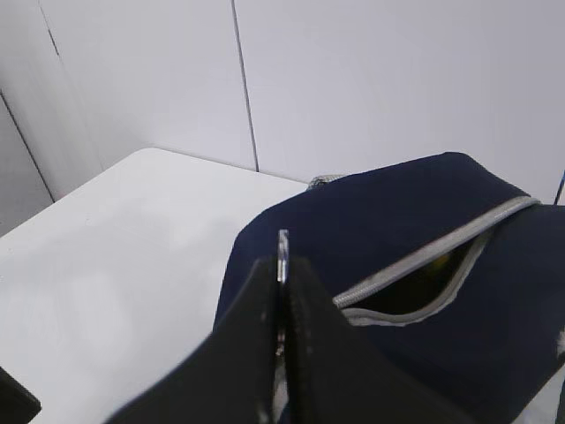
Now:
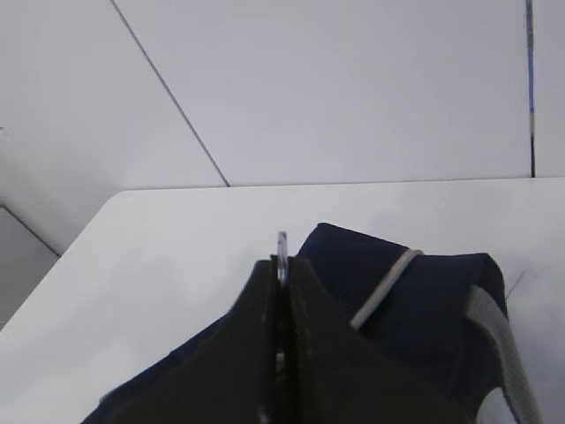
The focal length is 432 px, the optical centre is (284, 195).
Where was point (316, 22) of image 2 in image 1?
[405, 45]
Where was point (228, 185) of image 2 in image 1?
[257, 170]
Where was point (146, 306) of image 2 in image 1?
[159, 253]
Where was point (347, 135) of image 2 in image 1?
[391, 154]
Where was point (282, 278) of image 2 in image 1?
on the gripper
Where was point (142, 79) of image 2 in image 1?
[220, 48]
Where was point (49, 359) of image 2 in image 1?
[51, 274]
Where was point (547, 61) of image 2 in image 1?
out of view
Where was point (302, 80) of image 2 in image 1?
[370, 93]
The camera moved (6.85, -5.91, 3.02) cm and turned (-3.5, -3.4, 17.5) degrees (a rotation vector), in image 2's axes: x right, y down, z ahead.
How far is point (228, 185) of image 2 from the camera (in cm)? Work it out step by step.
Same point in image 1: (257, 170)
Lens distortion: small
Without the rotation = (257, 170) rotated by (3.5, 3.4, -17.5) degrees = (272, 149)
Parallax in x = 272 − 228 = 44 px
Pixels from centre = 272 − 284 = -12 px
Depth = (focal length × move right − pixels from centre × move ahead) ÷ parallax = (432 × 6.85 − (-12) × 3.02) ÷ 44 = (2959.2 − (-36.24)) ÷ 44 = 2995.44 ÷ 44 = 68.1 cm
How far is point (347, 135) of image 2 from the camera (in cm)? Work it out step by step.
Same point in image 1: (391, 154)
Lens distortion: small
Without the rotation = (391, 154) rotated by (3.5, 3.4, -17.5) degrees = (398, 92)
Parallax in x = 398 − 347 = 51 px
Pixels from centre = 398 − 284 = 114 px
Depth = (focal length × move right − pixels from centre × move ahead) ÷ parallax = (432 × 6.85 − 114 × 3.02) ÷ 51 = (2959.2 − 344.28) ÷ 51 = 2614.92 ÷ 51 = 51.3 cm
